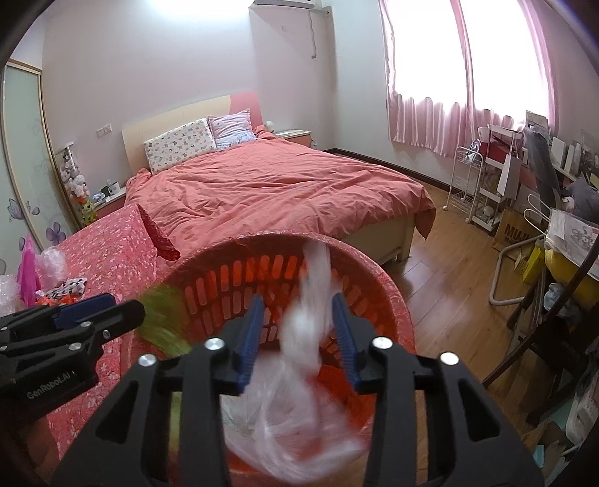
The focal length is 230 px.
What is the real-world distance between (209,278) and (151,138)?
221.7 centimetres

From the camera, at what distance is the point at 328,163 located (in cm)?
124.0

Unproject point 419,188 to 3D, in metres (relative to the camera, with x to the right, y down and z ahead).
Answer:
(0.556, -0.262, 0.934)

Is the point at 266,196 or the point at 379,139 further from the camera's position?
the point at 379,139

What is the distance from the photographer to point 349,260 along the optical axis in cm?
23.7

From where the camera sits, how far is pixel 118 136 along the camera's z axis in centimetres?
156.2

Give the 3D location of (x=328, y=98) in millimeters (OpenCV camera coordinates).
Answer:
(408, -1968, 2605)

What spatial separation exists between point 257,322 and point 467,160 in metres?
1.856

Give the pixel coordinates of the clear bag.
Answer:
(310,326)

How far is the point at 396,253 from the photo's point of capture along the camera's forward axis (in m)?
1.185

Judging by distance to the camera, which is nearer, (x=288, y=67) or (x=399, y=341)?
(x=399, y=341)

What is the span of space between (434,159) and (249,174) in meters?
1.771

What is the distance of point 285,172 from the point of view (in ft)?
3.982

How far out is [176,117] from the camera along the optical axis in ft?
5.813

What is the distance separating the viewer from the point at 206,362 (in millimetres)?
64

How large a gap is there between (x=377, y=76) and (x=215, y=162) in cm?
194.8

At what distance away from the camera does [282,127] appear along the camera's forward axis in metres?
2.511

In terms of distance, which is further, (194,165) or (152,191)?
(194,165)
